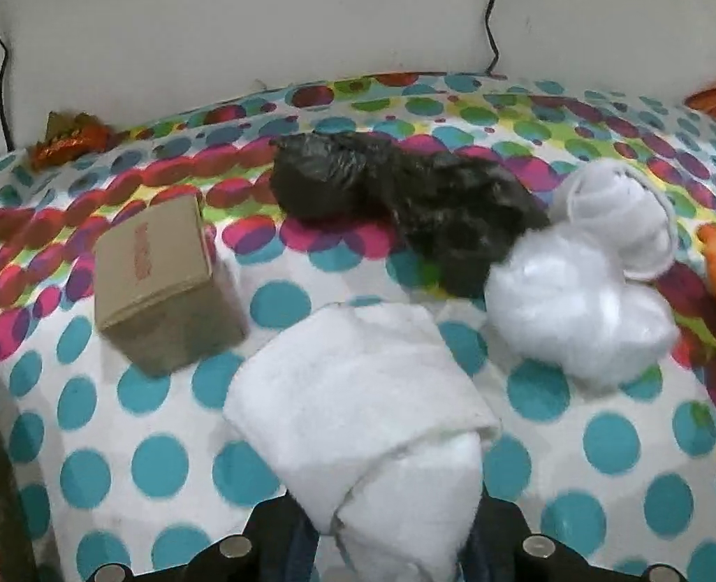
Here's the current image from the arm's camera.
Estimate how far from the lens the spot at (40,287) is. [cm] Round it. 19 cm
Is the spot at (88,385) located more distant from the camera compared to the spot at (569,35)? no
How far off is the spot at (639,571) from whoever took this picture (cm)? Round it. 10 cm
is the spot at (560,281) more distant from the lens than the spot at (351,411) yes
What is the distance between the camera and the spot at (139,230) (cm)? Round it. 14 cm
how far apart the spot at (351,411) and the spot at (569,35)
[cm] Round it. 32 cm
The spot at (639,571) and the spot at (88,385): distance (cm)? Round it. 22 cm
